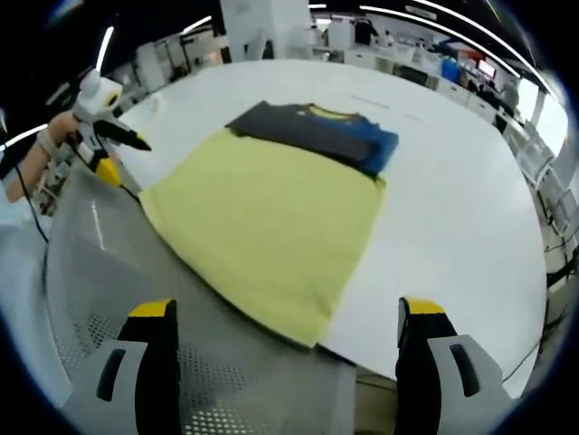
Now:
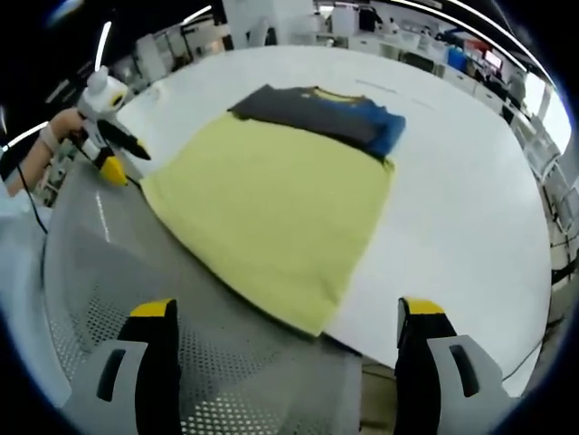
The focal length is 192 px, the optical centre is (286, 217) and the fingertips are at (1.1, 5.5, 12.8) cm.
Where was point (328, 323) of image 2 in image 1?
[322, 334]
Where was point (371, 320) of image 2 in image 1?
[364, 331]
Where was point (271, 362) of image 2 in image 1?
[268, 371]
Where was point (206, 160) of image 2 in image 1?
[204, 176]
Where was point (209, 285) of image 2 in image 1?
[207, 298]
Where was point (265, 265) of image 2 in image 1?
[261, 280]
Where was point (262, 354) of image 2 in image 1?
[259, 364]
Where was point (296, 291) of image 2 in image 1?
[290, 304]
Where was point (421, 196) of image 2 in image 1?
[411, 211]
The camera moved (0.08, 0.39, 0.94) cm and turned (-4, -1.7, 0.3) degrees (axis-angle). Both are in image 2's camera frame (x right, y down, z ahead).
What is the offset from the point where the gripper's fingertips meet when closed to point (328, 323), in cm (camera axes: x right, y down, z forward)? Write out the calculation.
Same point in image 1: (322, 334)
Lens distortion: too large to triangulate
Estimated depth ~ 15.3 cm
Right of the camera ~ 3.9 cm
Down from the camera ~ 9.6 cm
Offset = (right, down, depth) - fingertips = (3.9, 9.6, 15.3) - (1.1, 5.5, 12.8) = (2.8, 4.1, 2.5) cm
Between the fingers? no
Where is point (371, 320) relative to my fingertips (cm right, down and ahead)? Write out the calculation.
Same point in image 1: (364, 331)
Lens distortion: too large to triangulate
Estimated depth ~ 14.8 cm
Right of the camera ~ 7.9 cm
Down from the camera ~ 9.5 cm
Offset = (right, down, depth) - fingertips = (7.9, 9.5, 14.8) - (1.1, 5.5, 12.8) = (6.8, 4.0, 2.0) cm
Between the fingers? no
